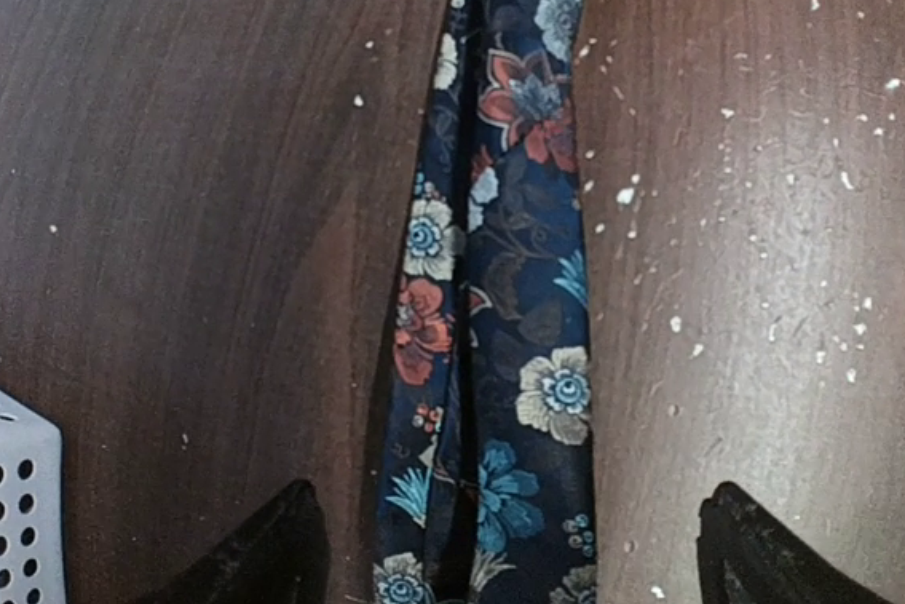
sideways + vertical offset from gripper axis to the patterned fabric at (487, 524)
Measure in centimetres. 0.7 cm left, 4.6 cm down.
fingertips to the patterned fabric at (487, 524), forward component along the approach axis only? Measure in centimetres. Approximately 3.0 cm.
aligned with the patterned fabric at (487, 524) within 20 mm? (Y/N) N
